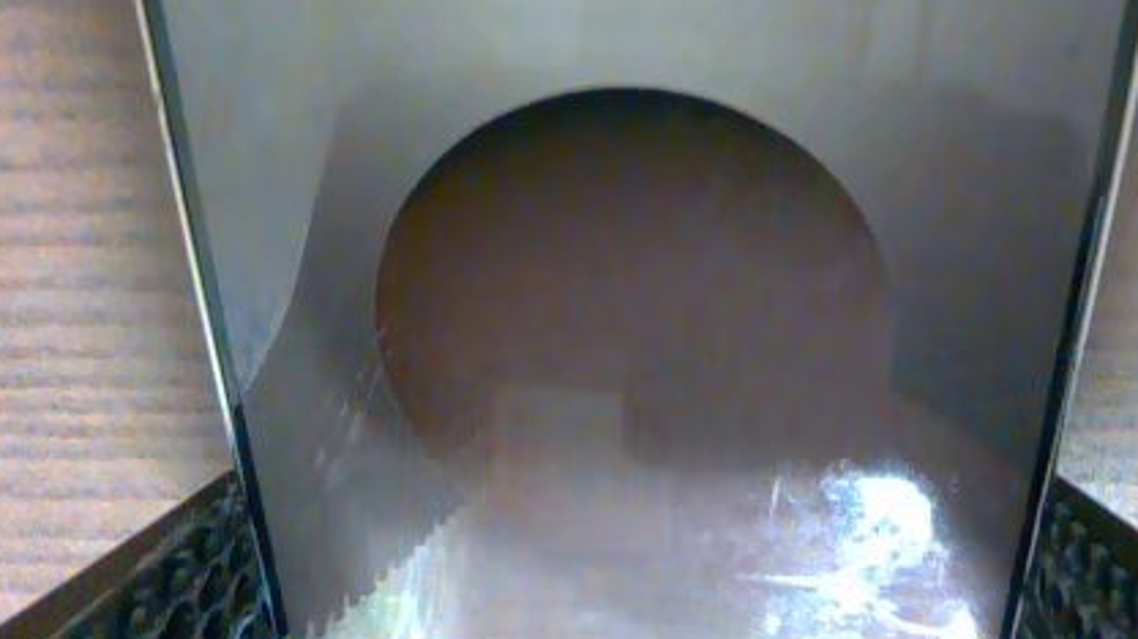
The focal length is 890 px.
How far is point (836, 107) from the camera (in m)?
0.073
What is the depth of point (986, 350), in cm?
8.2
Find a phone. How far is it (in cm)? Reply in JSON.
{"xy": [645, 4], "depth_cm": 6.8}
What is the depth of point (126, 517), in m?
0.096
